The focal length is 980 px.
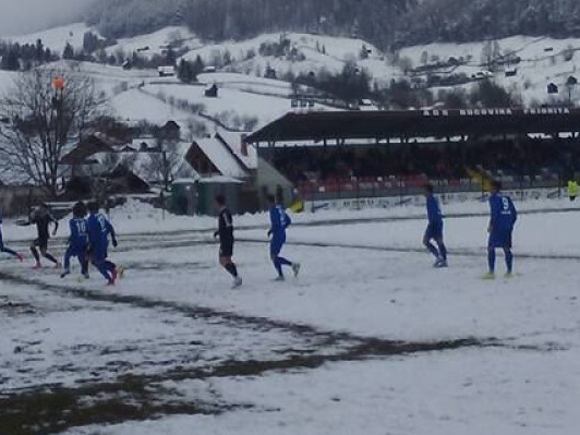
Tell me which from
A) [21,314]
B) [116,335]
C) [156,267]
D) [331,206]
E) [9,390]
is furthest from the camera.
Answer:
[331,206]

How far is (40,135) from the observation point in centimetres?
7186

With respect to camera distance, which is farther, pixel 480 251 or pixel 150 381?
pixel 480 251

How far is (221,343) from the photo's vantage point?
12.4 metres

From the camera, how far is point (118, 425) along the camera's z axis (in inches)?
318

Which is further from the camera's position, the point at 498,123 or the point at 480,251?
the point at 498,123

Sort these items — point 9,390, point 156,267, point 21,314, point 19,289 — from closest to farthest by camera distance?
1. point 9,390
2. point 21,314
3. point 19,289
4. point 156,267

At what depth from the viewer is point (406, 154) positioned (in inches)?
2934

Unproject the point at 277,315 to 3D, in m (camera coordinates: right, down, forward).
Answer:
(-0.20, 1.51, 14.93)

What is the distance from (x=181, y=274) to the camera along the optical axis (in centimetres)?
2334

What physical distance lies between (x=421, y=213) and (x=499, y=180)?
1669 cm

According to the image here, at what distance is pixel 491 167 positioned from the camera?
7506 cm

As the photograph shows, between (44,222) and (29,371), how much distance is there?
1602cm

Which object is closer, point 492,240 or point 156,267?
point 492,240

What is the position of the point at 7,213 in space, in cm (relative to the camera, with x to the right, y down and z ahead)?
(-2007, -30, 6892)

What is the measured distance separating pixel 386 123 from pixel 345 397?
2425 inches

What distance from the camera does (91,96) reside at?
78.2 m

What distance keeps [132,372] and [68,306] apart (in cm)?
706

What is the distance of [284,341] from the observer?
1235 centimetres

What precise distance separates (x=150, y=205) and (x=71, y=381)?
212 feet

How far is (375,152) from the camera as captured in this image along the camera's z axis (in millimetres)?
74402

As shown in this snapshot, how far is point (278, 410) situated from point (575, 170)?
70583 millimetres

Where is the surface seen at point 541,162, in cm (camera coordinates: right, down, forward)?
(1925, -412, 7601)
